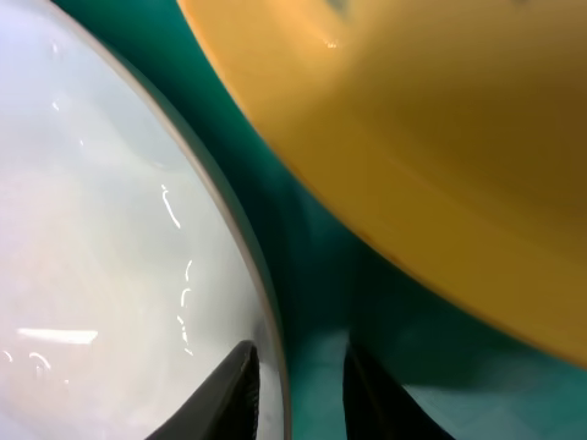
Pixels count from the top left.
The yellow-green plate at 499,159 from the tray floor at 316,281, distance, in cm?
4.7 centimetres
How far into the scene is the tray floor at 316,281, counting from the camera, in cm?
9.3 centimetres
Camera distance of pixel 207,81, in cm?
8.6 centimetres
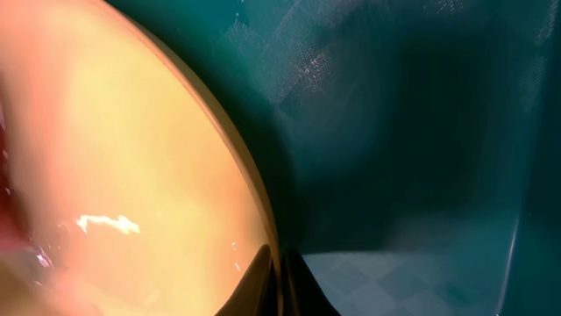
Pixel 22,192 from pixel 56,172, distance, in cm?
3.0 centimetres
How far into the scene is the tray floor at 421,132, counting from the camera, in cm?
7.7 centimetres
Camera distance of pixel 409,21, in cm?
6.8 centimetres
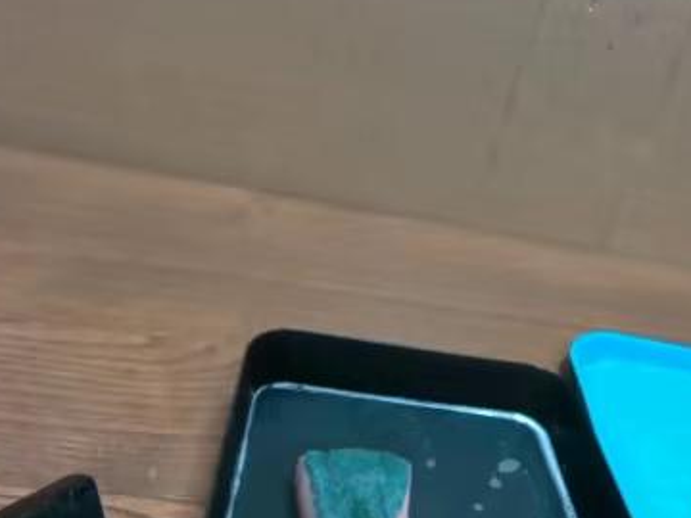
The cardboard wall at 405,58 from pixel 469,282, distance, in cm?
21.1 centimetres
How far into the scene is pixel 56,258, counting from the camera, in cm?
45.3 centimetres
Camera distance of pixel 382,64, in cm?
57.1 centimetres
